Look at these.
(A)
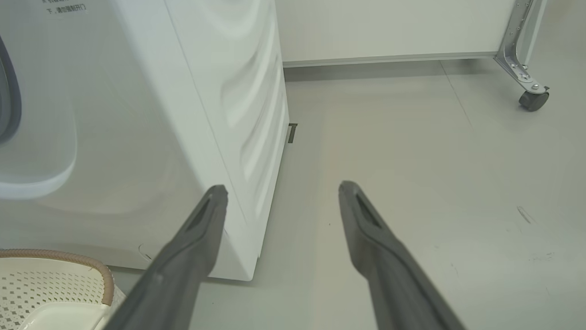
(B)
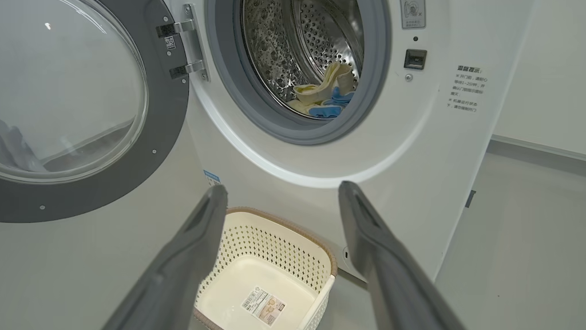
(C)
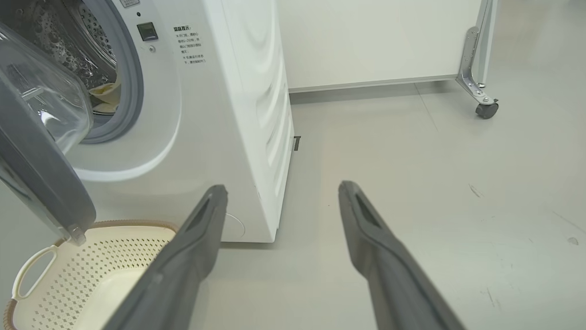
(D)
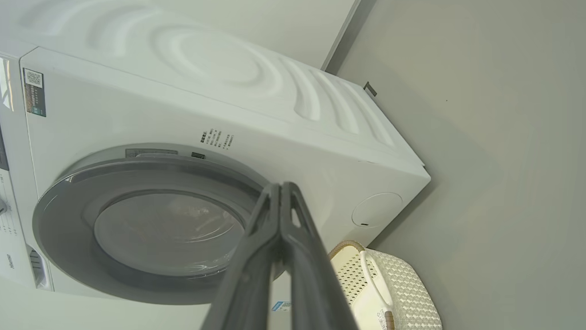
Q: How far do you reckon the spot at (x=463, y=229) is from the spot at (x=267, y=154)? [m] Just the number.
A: 0.377
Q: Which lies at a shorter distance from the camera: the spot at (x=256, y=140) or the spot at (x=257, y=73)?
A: spot at (x=256, y=140)
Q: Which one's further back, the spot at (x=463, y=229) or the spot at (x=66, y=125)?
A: spot at (x=463, y=229)
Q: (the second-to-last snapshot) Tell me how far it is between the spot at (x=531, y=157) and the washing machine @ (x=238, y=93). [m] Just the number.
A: 0.798
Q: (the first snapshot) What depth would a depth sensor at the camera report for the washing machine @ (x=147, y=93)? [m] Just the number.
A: 0.204
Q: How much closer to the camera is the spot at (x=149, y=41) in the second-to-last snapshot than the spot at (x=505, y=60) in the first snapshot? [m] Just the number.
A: 0.425
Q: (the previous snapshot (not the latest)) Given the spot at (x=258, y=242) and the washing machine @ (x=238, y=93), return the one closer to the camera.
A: washing machine @ (x=238, y=93)
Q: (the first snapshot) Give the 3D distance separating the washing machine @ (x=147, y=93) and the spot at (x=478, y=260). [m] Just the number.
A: 0.531
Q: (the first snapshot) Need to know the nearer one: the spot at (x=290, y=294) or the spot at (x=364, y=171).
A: spot at (x=290, y=294)
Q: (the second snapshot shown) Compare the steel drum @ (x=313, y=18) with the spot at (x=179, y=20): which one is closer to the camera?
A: spot at (x=179, y=20)
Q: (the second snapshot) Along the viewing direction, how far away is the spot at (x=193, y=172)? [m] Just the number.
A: 1.020
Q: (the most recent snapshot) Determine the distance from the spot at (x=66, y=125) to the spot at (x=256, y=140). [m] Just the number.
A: 0.266
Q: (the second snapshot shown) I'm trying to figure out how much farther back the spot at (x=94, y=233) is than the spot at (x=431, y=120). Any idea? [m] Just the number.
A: 0.474
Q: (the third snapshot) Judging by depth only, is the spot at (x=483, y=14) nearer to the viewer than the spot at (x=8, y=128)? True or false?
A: false
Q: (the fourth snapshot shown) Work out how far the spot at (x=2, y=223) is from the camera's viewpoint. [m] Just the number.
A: 0.474
